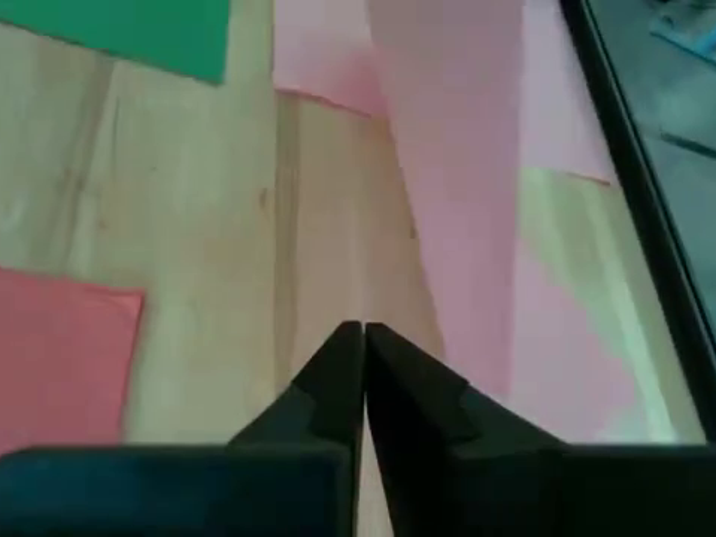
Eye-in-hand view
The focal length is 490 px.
less depth (pixel (645, 67) vs pixel (72, 321)): pixel (72, 321)
distance from pixel (588, 507) to pixel (72, 321) (millimeters): 212
extra depth of pixel (503, 230) over pixel (308, 130) (millimeters): 48
camera range to pixel (588, 507) (millimeters): 38
estimated depth of pixel (51, 179) (millimeters): 217
true distance pixel (645, 67) to pixel (308, 130) (millimeters): 2841
camera range to pixel (669, 133) (millimeters): 2362
